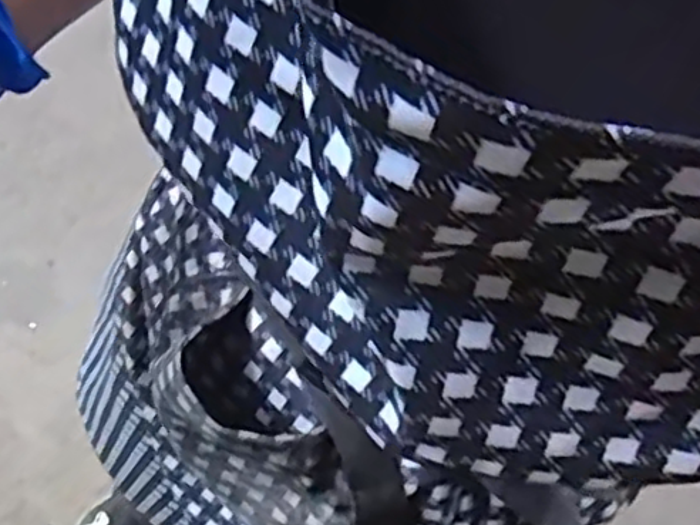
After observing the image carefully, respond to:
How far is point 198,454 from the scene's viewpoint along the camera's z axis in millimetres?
433

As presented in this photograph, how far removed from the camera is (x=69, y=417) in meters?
1.24

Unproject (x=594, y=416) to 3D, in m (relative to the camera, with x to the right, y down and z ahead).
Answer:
(0.068, 0.044, 0.249)

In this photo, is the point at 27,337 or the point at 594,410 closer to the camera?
the point at 594,410

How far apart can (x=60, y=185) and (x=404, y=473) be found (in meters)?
1.20

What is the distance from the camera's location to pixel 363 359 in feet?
0.89

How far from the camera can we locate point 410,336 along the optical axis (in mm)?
233

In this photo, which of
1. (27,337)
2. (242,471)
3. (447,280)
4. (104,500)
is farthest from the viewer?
(27,337)

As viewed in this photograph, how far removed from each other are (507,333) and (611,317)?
27 mm

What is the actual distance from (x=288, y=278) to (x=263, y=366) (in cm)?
12.8

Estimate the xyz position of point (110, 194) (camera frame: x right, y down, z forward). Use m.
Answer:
(-0.430, -0.123, 1.480)

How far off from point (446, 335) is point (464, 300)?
0.47 inches

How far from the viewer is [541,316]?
0.23m

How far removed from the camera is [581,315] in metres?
0.22

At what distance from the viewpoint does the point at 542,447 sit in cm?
25.4

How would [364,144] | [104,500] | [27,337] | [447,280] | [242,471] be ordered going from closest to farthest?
[364,144]
[447,280]
[242,471]
[104,500]
[27,337]

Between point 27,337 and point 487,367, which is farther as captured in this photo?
point 27,337

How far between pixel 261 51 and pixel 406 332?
0.286ft

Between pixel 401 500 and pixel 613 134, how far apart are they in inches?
10.68

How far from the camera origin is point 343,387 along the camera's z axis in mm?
278

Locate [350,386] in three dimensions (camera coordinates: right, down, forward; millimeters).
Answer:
(0, 41, 276)

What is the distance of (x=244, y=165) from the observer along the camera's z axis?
0.851ft
